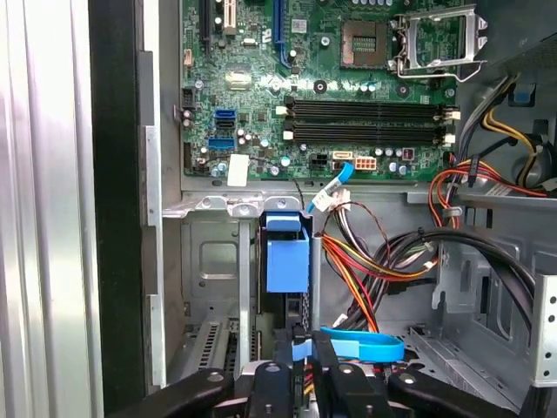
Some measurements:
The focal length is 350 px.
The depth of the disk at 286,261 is 170 millimetres.
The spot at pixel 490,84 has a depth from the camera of 313 millimetres.
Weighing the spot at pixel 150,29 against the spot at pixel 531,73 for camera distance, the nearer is the spot at pixel 150,29.
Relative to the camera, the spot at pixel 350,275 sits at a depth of 263 millimetres.
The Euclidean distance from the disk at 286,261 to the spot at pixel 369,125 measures 181 millimetres.
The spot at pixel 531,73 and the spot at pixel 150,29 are 312 millimetres apart.
